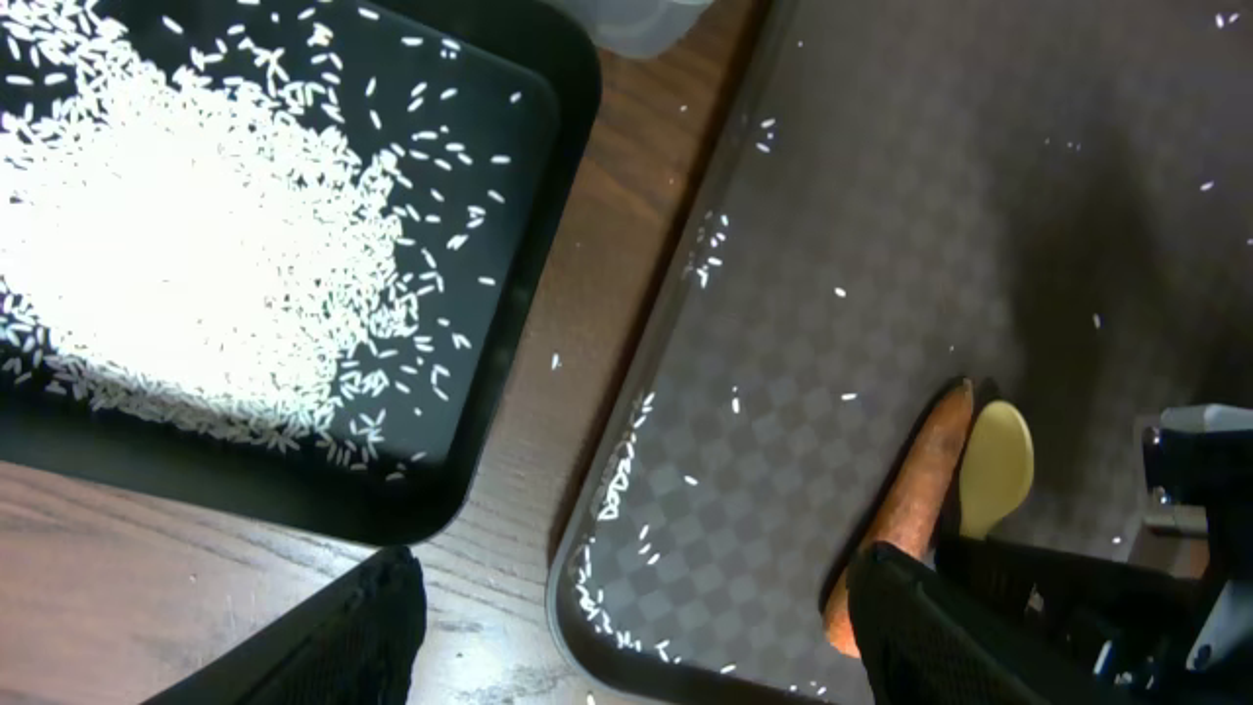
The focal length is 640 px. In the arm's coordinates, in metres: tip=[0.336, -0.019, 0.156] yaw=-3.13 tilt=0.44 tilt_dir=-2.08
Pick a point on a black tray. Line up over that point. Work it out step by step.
Black tray: pixel (523, 51)
Going straight down, the gripper lands at: (534, 405)
Offset right in the picture ≈ -0.005 m
Offset up in the picture ≈ 0.132 m
Picture right, in the arm's axes = (cos(yaw), sin(yaw)) = (cos(-3.13), sin(-3.13)) = (-1.000, -0.012)
Picture up, in the arm's axes = (-sin(yaw), cos(yaw)) = (0.012, -1.000)
Move = offset right * picture right + offset up * picture up = -0.005 * (-1.000, -0.012) + 0.132 * (0.012, -1.000) = (0.007, -0.132) m
New position = tip + move = (0.336, -0.019) + (0.007, -0.132) = (0.343, -0.151) m
Distance to move = sqrt(0.007^2 + (-0.132)^2) = 0.132 m
Lined up already (within 0.02 m)? 0.132 >= 0.02, so no
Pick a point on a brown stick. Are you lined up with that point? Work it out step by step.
Brown stick: pixel (903, 525)
Going straight down, the gripper lands at: (534, 405)
Offset right in the picture ≈ 0.153 m
Offset up in the picture ≈ -0.052 m
Picture right, in the arm's axes = (cos(yaw), sin(yaw)) = (cos(-3.13), sin(-3.13)) = (-1.000, -0.012)
Picture up, in the arm's axes = (-sin(yaw), cos(yaw)) = (0.012, -1.000)
Move = offset right * picture right + offset up * picture up = 0.153 * (-1.000, -0.012) + (-0.052) * (0.012, -1.000) = (-0.154, 0.050) m
New position = tip + move = (0.336, -0.019) + (-0.154, 0.050) = (0.182, 0.031) m
Distance to move = sqrt((-0.154)^2 + 0.050^2) = 0.162 m
Lined up (within 0.02 m)? 0.162 >= 0.02, so no
